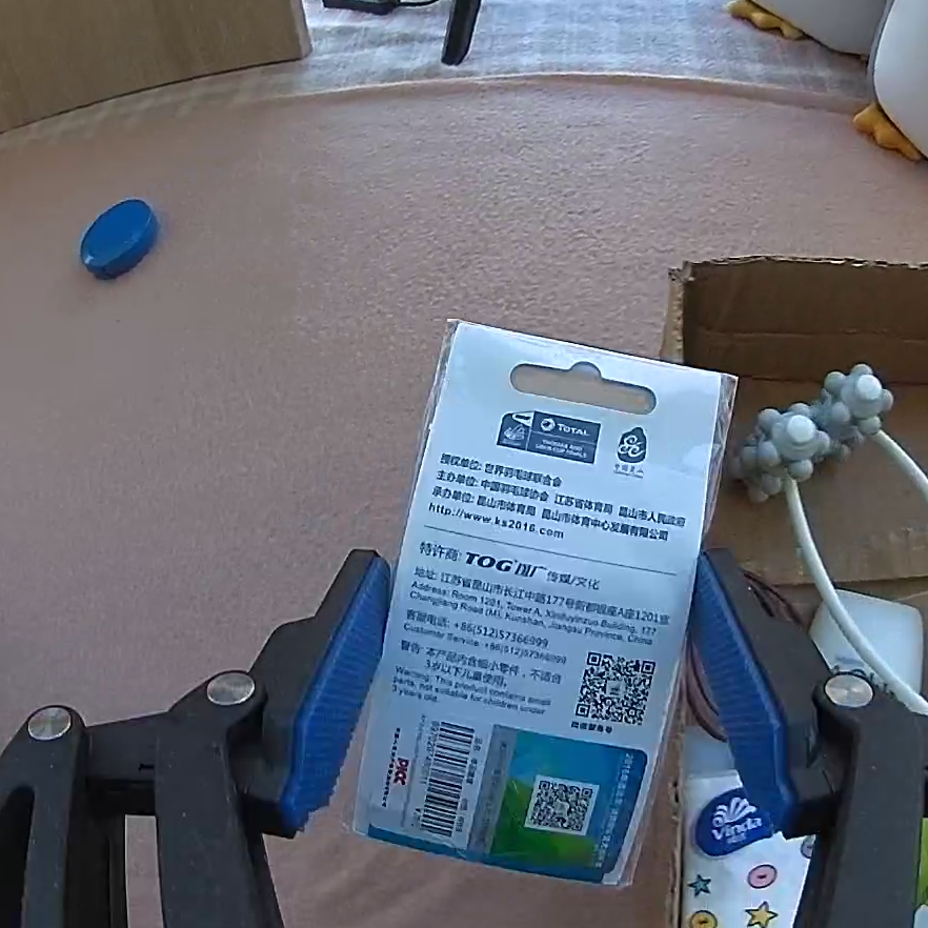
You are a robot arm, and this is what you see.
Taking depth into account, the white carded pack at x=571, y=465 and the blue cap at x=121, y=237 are 30.9 centimetres apart.
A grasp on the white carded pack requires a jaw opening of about 5.4 centimetres.
